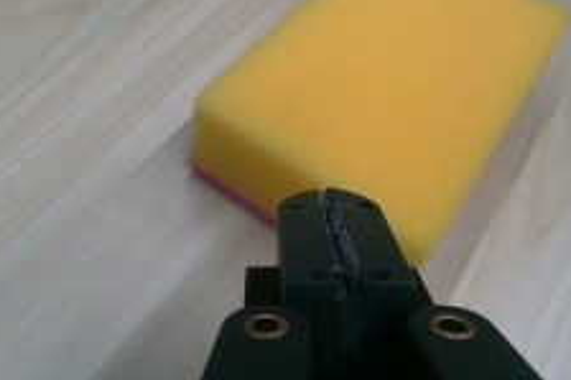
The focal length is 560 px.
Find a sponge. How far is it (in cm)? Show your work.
Location: (368, 103)
Endpoints: (273, 29), (487, 157)
Apparent span = √((487 − 273)² + (157 − 29)²) = 249 px
Real span ≈ 6.9 cm
Depth = focal length × real span / apparent span = 560 × 6.9 / 249 = 15.5 cm
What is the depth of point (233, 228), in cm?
15.7
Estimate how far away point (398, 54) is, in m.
0.159
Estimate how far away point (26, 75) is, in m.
0.174
